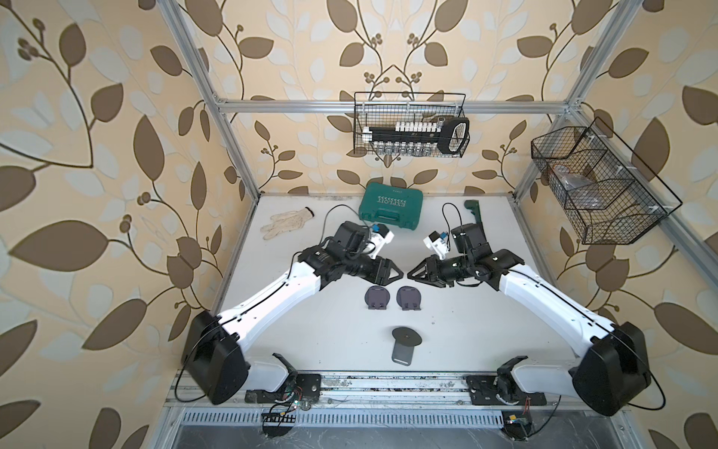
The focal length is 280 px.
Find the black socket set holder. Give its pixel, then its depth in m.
(408, 138), 0.855 m
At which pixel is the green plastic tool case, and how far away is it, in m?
(379, 201), 1.135 m
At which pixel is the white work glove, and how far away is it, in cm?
(290, 220), 112.7 cm
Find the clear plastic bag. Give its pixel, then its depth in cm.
(582, 192), 71.5 cm
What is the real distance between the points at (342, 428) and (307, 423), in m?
0.092
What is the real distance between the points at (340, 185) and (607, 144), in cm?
92.0
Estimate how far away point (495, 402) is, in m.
0.732
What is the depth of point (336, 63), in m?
0.844
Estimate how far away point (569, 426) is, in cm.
70.6
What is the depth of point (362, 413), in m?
0.723
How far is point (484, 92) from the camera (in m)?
0.905
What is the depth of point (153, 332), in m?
0.704
